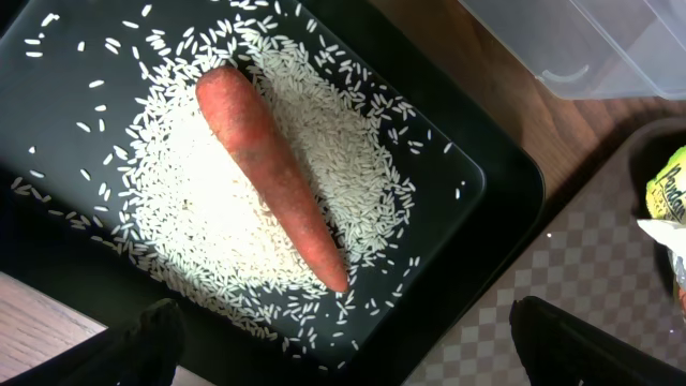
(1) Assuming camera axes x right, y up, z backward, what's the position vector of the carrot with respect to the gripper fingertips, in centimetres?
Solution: [-4.8, 7.0, -6.2]
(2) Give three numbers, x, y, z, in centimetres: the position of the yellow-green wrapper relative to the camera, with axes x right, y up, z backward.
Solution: [21.1, 0.1, -22.7]
